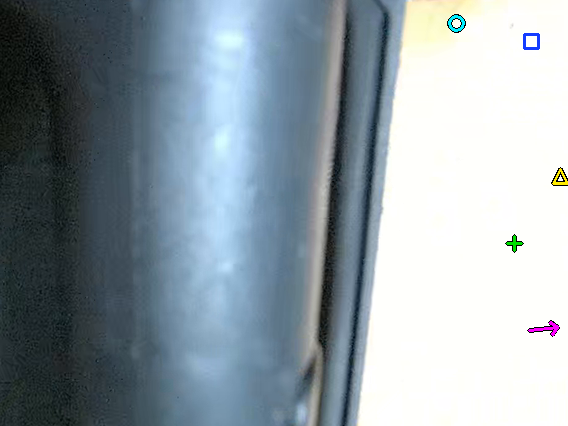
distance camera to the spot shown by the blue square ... 0.248 meters.
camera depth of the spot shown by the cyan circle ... 0.244 meters.
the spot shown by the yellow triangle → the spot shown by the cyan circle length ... 0.074 meters.
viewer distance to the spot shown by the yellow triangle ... 0.263 meters.
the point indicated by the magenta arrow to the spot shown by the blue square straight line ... 0.117 meters.
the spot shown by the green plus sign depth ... 0.269 meters.
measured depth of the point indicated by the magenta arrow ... 0.280 meters.
